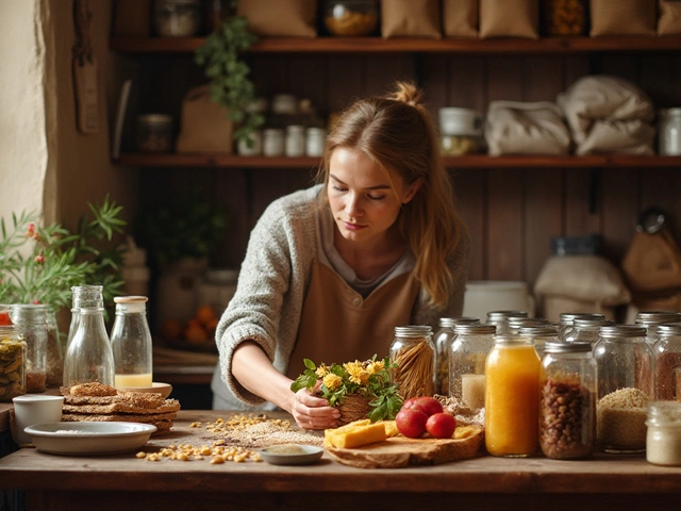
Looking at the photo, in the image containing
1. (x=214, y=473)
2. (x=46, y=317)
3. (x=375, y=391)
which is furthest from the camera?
(x=46, y=317)

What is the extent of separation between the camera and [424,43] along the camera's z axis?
349 cm

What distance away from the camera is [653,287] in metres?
3.62

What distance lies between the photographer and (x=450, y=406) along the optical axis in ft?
5.84

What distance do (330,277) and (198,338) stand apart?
121 cm

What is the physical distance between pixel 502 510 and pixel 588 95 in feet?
7.49

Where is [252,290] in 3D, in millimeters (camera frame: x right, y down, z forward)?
(-208, 82, 2189)

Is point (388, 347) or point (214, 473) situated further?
point (388, 347)

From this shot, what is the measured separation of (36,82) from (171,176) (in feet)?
3.71

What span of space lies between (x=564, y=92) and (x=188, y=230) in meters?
1.62

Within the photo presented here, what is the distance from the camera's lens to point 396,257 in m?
2.49

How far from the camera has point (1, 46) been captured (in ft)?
9.17

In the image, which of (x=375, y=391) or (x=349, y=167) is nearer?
(x=375, y=391)

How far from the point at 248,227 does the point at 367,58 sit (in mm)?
860

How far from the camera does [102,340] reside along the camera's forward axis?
1.93 metres

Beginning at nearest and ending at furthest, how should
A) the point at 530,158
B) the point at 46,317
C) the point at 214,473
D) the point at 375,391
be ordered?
the point at 214,473, the point at 375,391, the point at 46,317, the point at 530,158

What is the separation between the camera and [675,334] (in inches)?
67.6

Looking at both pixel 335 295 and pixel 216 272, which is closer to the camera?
pixel 335 295

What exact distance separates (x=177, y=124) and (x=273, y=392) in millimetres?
2103

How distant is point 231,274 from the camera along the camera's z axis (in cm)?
366

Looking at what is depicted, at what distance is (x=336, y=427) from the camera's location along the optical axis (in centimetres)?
176

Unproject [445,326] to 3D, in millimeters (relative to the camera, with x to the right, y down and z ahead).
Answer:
(225, 152, 1990)

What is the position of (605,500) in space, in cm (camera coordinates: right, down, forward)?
(43, 40, 151)
